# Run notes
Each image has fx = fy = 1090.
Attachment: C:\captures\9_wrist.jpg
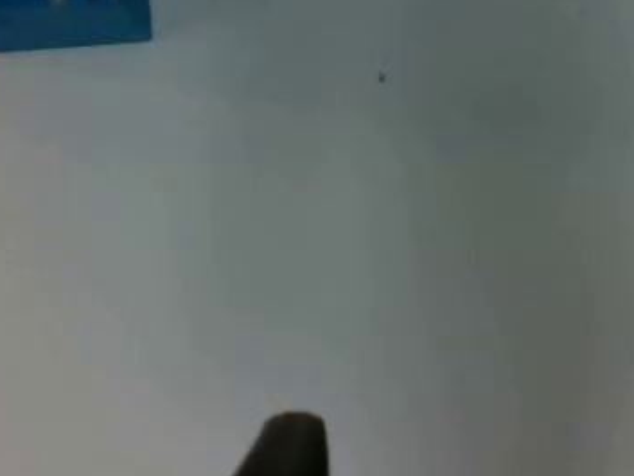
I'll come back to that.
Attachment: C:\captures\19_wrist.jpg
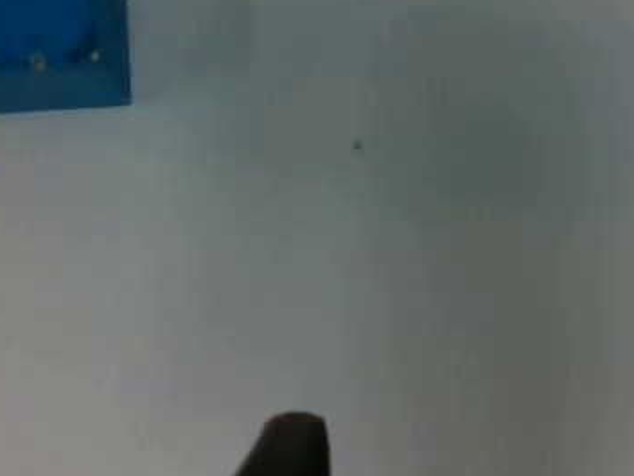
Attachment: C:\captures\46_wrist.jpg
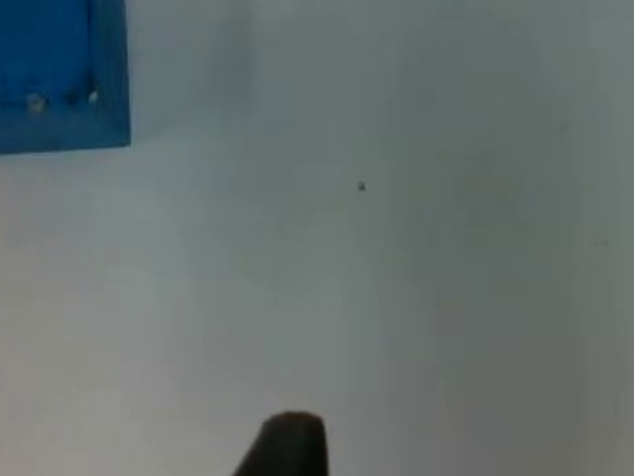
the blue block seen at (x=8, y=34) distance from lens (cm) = 28.2
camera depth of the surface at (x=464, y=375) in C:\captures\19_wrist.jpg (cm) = 32.6
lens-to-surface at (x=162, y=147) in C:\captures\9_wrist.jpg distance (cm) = 32.7
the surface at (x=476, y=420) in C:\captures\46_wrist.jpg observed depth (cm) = 31.7
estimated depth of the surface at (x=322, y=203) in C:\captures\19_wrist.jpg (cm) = 33.1
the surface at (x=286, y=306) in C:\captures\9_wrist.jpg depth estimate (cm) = 32.3
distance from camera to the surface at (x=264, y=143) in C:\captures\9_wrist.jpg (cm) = 32.6
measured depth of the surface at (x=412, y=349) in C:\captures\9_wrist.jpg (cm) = 32.2
